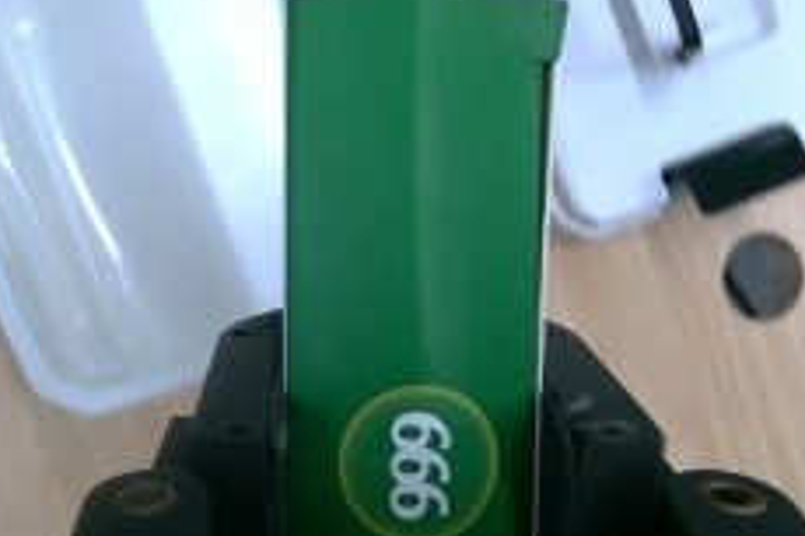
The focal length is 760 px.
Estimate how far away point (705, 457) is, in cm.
41.2
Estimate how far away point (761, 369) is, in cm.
41.5
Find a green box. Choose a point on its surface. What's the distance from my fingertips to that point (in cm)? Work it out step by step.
Where the fingertips would meet: at (390, 394), depth ~ 11.2 cm
Green box: at (418, 75), depth ~ 8.0 cm
Ahead = object depth - fingertip depth = 8.0 - 11.2 = -3.2 cm
Right of the fingertips ~ 0.0 cm
Down from the fingertips ~ -3.6 cm
Straight-line distance = sqrt(ahead**2 + right**2 + down**2) = sqrt((-3.2)**2 + 0.0**2 + (-3.6)**2) = 4.8 cm
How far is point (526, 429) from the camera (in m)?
0.09
